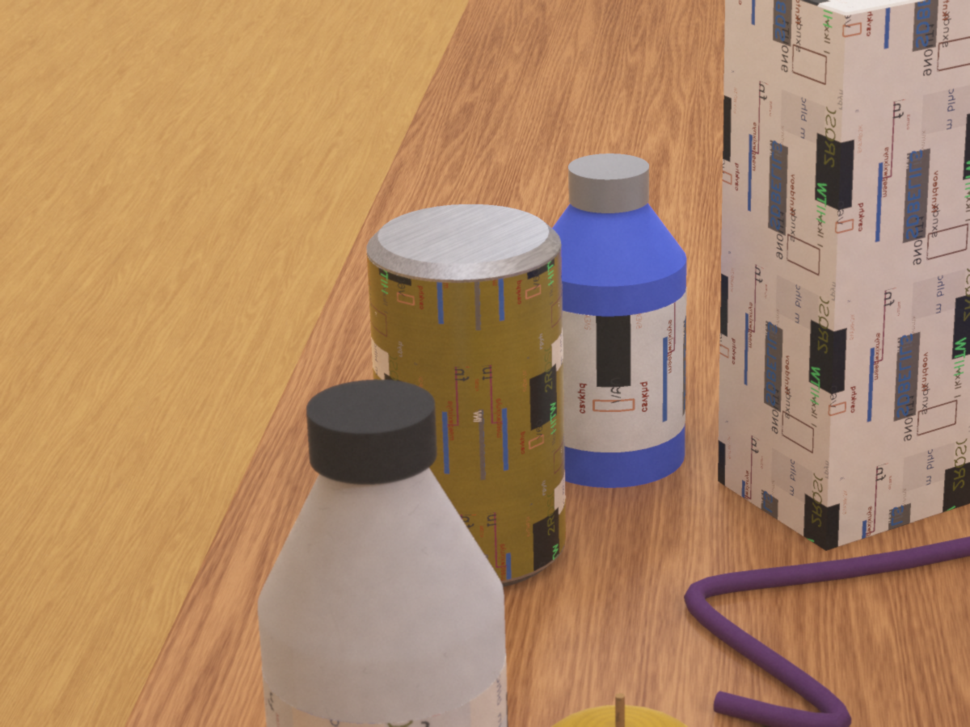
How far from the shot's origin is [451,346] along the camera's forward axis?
2.411 ft

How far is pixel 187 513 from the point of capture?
99.52 inches

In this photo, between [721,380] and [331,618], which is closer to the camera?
[331,618]

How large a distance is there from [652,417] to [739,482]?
0.041 metres

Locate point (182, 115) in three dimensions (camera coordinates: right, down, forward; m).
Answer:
(-0.534, -0.439, 3.931)

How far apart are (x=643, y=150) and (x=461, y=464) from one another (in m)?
0.497

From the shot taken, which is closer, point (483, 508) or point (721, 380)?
point (483, 508)

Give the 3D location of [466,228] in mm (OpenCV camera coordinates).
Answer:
(-6, -46, 758)

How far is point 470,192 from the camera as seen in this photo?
1.160 m

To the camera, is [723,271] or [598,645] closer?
[598,645]

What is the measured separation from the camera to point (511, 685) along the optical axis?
0.719 meters

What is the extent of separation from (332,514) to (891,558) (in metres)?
0.317

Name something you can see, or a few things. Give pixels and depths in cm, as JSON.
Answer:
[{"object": "can", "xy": [482, 367], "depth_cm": 73.8}]

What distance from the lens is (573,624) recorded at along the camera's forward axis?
753 millimetres

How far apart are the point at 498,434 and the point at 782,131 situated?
0.465 ft

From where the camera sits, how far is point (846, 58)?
2.367ft

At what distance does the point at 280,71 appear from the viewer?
4.167m

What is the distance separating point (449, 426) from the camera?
0.747 metres
